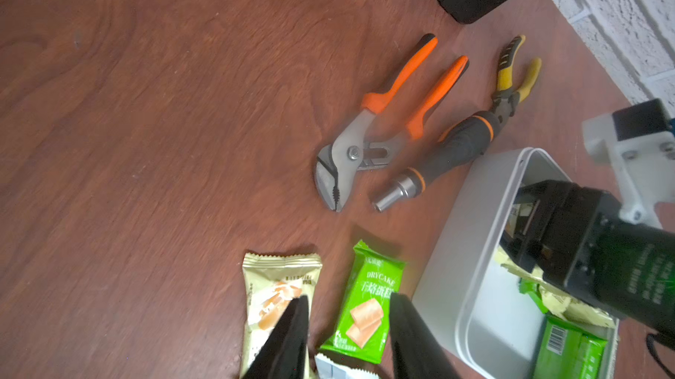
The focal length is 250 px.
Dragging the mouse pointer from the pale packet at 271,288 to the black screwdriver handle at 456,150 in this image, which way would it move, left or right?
right
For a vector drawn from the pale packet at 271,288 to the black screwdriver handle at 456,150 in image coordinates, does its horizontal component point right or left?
right
